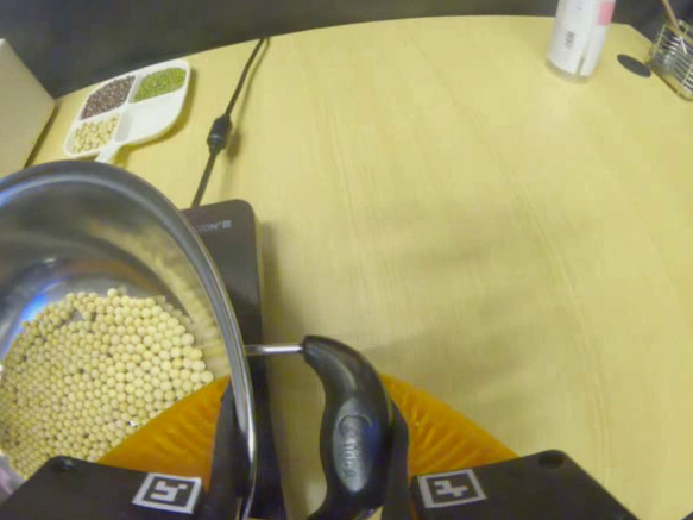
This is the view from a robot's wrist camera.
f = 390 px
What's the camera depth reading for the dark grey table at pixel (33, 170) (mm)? This photo doesn't show any dark grey table.
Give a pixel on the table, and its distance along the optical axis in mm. (524, 235), 160 millimetres
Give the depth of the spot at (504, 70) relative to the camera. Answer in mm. 212 millimetres
